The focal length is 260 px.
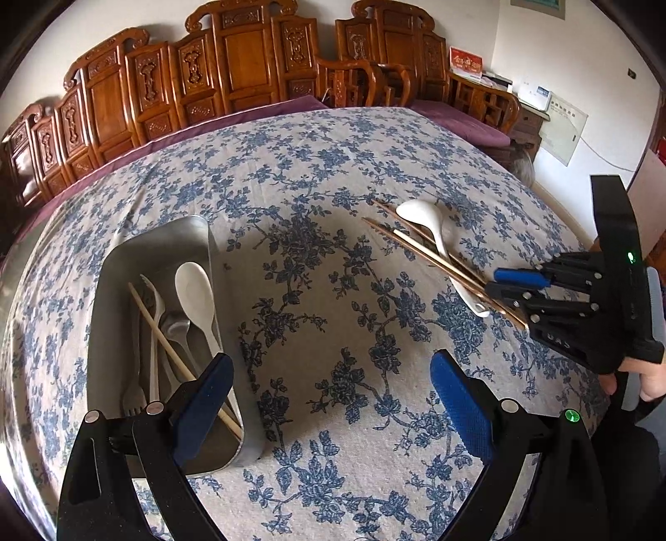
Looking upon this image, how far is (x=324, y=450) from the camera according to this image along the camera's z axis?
148 mm

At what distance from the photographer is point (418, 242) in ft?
0.85

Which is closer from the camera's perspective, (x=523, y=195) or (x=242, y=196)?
(x=242, y=196)

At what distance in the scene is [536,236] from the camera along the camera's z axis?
0.29m

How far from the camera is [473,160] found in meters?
0.41

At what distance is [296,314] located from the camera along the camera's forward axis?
0.698ft

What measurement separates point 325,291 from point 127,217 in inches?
13.65

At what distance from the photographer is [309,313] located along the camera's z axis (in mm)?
213

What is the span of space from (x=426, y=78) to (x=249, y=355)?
1.64 m

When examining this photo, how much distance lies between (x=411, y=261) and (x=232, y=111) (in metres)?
1.17

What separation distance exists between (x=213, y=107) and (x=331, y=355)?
1.23 metres

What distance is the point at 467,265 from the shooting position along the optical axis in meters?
0.25

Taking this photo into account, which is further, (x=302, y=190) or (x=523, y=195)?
(x=523, y=195)

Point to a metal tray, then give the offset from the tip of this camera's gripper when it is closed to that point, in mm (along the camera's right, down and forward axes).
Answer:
(200, 233), offset (-125, -82, 86)

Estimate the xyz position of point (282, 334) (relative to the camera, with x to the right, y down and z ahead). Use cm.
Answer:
(-4.0, 4.1, 20.1)

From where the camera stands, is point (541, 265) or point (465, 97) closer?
point (541, 265)

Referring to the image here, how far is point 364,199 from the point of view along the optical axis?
0.31 metres

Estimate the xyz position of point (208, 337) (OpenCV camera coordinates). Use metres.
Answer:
(-0.101, 0.044, 0.189)

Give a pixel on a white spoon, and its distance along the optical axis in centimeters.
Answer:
[194, 291], 20.1 centimeters
